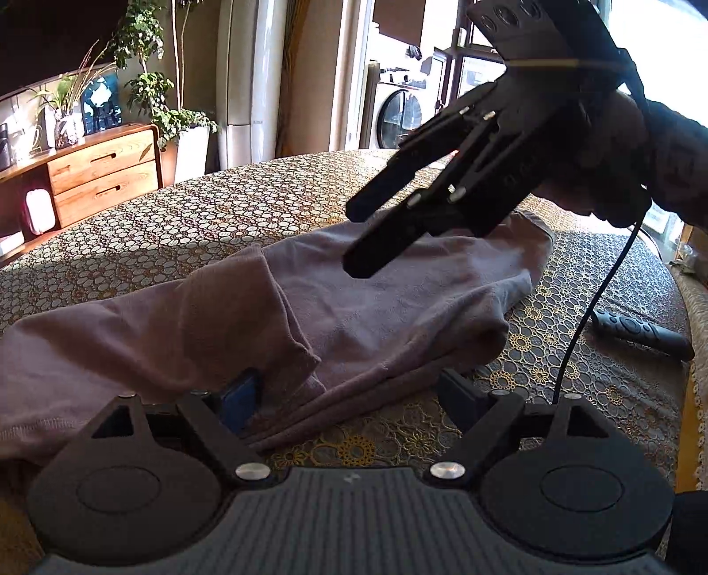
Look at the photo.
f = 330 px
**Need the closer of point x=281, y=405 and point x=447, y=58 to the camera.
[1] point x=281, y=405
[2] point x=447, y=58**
1

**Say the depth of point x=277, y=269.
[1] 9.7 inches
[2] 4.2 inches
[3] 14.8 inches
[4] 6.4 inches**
1

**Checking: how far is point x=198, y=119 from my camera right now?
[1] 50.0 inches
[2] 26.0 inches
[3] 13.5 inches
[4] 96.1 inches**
1

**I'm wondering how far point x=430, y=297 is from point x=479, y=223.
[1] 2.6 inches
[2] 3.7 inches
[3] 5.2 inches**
3

